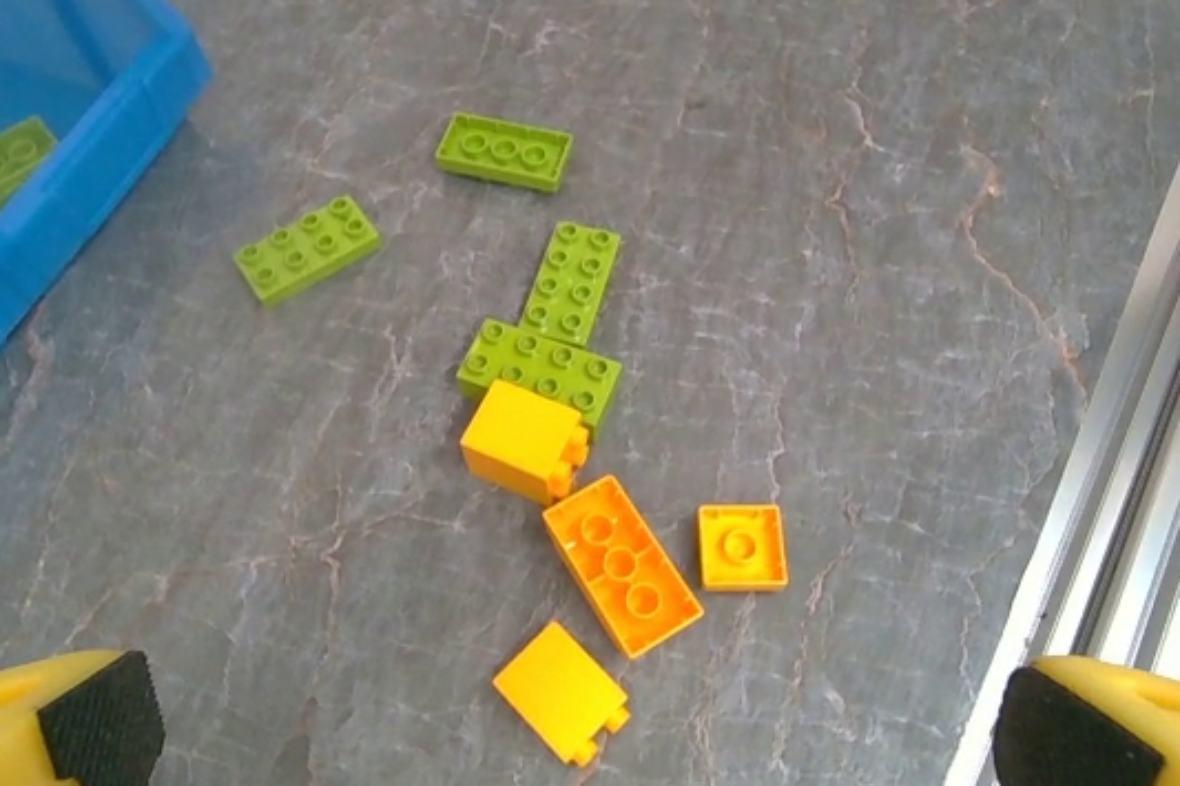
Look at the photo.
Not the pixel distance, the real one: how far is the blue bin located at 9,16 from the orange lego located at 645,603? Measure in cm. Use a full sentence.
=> In the real scene, the blue bin located at 9,16 and the orange lego located at 645,603 are separated by 44.3 centimetres, point to point.
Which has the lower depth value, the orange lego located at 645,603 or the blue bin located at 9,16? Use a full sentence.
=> In the depth comparison of the orange lego located at 645,603 and the blue bin located at 9,16, the closer one is the orange lego.
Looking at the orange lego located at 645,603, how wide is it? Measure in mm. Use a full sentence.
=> The width of the orange lego located at 645,603 is 33 millimetres.
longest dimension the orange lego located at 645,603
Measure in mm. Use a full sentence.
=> The length of the orange lego located at 645,603 is about 63 millimetres.
